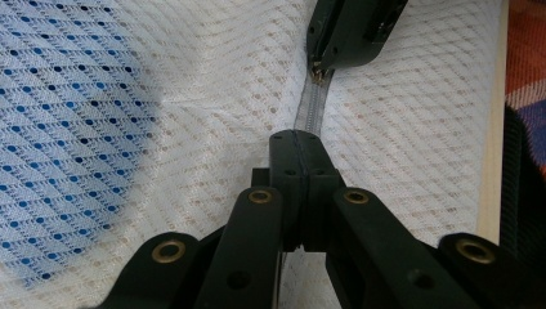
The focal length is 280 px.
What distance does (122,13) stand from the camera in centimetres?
10.9

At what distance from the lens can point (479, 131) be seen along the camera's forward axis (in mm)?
128

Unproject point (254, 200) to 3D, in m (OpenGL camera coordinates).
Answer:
(-0.004, -0.010, -0.061)

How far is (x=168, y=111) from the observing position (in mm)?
116

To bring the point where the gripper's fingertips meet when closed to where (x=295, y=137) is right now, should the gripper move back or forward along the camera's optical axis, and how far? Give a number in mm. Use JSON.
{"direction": "back", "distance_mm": 23}

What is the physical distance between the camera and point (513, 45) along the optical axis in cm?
14.9

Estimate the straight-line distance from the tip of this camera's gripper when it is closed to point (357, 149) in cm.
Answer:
3.0

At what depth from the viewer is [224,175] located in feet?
0.36

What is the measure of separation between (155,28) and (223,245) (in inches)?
4.11

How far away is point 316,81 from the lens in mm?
125

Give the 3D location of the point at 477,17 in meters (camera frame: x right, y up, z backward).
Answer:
(0.103, 0.070, -0.141)

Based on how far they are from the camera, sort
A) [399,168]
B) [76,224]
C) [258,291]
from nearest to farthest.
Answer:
[258,291] < [76,224] < [399,168]

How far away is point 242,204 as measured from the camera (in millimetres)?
60

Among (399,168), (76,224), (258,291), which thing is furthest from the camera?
(399,168)

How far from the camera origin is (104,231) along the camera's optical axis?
100mm

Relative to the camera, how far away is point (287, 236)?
0.236ft

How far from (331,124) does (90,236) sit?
10.1 cm

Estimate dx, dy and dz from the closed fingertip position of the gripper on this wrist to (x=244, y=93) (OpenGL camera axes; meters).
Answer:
(-0.022, 0.034, -0.006)

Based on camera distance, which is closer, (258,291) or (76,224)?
(258,291)

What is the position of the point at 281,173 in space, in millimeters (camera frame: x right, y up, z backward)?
(2, -4, -69)

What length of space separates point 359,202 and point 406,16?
119 mm

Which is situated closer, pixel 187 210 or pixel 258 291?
pixel 258 291

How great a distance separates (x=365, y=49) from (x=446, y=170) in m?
0.06

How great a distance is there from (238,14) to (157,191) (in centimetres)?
8.9

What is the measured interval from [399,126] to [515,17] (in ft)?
0.34

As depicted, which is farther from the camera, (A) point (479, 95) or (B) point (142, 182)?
(A) point (479, 95)

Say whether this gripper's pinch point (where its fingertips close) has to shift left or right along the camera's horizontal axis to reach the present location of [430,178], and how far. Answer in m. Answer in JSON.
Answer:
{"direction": "right", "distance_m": 0.058}
